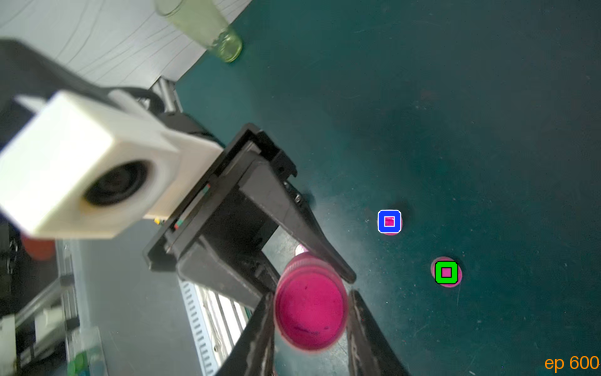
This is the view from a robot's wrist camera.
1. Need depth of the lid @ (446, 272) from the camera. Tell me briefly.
Looks like 27.5 cm.
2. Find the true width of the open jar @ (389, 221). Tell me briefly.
Probably around 3.4 cm.
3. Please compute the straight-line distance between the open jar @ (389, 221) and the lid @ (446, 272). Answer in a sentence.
I get 9.1 cm.
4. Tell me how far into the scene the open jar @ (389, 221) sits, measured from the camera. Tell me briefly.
Roughly 29.6 cm.
